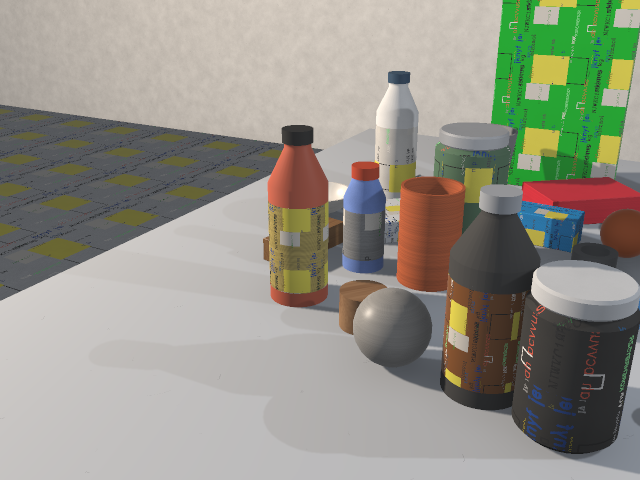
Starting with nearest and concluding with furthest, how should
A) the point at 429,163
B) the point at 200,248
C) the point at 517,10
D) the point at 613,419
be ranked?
the point at 613,419, the point at 200,248, the point at 517,10, the point at 429,163

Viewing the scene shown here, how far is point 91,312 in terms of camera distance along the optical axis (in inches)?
27.05

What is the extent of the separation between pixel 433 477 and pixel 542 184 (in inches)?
23.19

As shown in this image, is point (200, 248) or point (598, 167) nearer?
point (200, 248)

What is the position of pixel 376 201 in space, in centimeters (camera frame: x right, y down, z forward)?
(6.0, -4.1, 74.5)

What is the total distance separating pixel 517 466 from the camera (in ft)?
1.578

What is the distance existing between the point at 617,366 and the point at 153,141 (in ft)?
11.914

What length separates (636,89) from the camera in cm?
290.6

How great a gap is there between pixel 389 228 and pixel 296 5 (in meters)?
2.911

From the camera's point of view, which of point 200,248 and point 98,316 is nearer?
point 98,316

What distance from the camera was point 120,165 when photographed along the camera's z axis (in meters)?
3.420

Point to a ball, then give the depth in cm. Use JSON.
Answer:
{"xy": [622, 232], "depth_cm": 78.4}

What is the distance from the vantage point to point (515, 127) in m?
1.040

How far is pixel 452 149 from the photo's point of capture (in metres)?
0.744

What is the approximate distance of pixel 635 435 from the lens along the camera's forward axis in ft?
1.682

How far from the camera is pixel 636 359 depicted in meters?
0.609

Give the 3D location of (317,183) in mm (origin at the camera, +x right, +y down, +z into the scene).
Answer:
(-2, -53, 660)

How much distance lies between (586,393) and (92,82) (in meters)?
4.315
